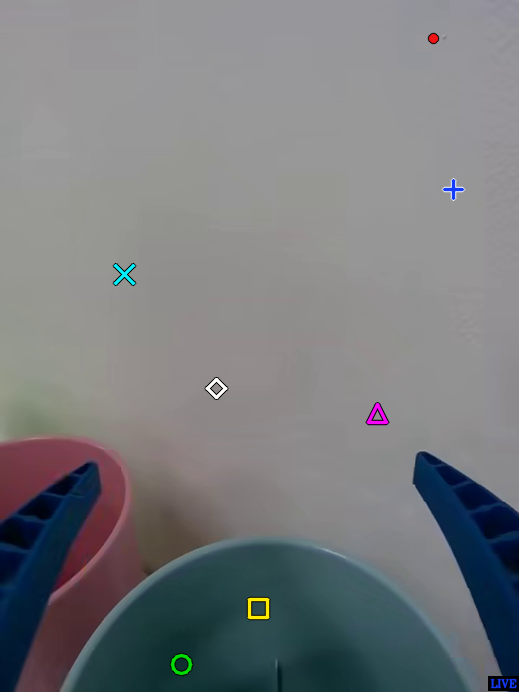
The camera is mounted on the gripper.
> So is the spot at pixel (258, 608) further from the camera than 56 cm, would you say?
No
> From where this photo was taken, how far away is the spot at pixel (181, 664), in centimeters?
23.9
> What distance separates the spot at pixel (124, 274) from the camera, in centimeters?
31.1
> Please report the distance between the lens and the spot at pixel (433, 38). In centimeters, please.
18.5
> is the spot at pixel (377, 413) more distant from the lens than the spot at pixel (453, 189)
Yes
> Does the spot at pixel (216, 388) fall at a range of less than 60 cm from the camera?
Yes
